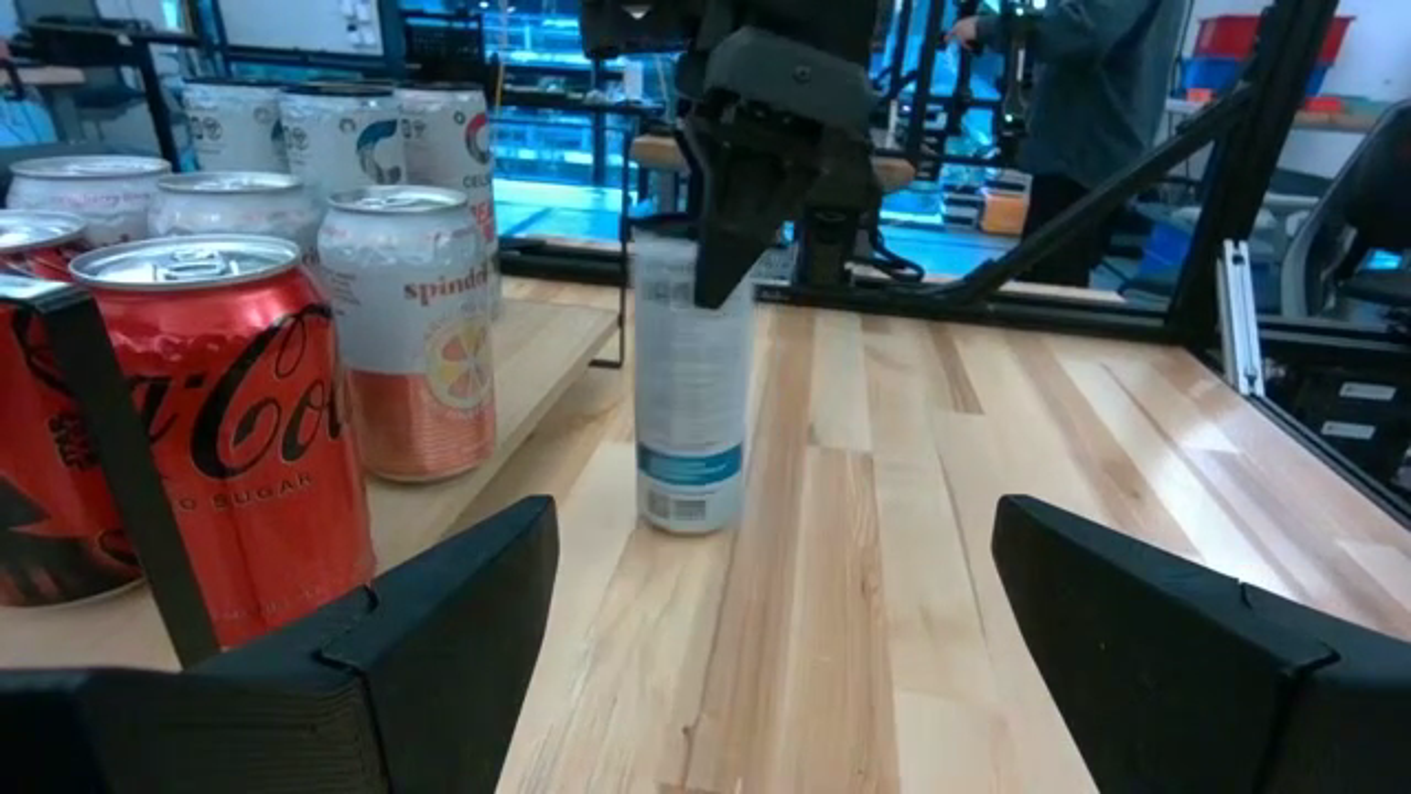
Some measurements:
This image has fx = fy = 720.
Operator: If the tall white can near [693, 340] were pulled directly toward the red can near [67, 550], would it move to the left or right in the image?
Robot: left
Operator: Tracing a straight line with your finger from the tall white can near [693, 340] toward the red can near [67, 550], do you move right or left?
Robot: left
